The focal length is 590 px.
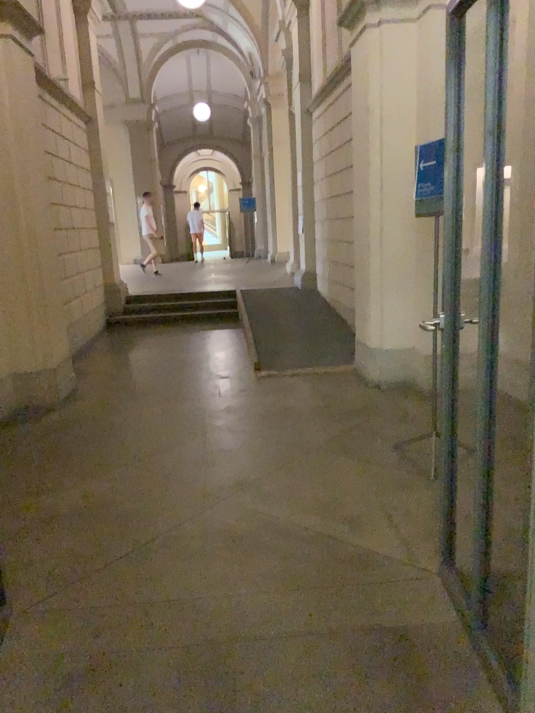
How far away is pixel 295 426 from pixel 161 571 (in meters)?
1.87

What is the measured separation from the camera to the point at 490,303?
1.75 metres

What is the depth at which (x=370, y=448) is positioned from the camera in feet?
12.3

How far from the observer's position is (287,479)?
132 inches

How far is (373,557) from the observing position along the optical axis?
8.33ft

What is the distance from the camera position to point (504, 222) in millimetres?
1651

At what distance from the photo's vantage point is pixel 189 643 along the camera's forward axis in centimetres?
206

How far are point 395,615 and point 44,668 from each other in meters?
1.23

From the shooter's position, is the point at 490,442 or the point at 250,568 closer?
the point at 490,442

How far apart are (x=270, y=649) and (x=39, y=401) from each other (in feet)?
11.7

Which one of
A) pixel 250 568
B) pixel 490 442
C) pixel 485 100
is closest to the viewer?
pixel 485 100

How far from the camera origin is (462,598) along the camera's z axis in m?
2.19

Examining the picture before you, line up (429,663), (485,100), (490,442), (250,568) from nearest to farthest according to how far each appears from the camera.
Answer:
(485,100), (490,442), (429,663), (250,568)

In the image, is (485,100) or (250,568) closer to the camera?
(485,100)

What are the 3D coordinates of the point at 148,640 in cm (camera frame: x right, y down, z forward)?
(-42, 101, 209)

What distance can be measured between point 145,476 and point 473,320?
2.29m

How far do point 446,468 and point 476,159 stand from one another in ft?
3.71

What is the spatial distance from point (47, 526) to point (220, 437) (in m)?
1.39

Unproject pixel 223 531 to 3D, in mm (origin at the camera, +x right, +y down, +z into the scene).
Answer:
(-215, 836, 2795)

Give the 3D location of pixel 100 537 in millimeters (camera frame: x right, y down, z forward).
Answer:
(-792, 862, 2795)

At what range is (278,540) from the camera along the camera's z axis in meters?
2.70

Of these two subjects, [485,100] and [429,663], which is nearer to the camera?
[485,100]

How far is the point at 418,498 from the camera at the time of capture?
3.05m
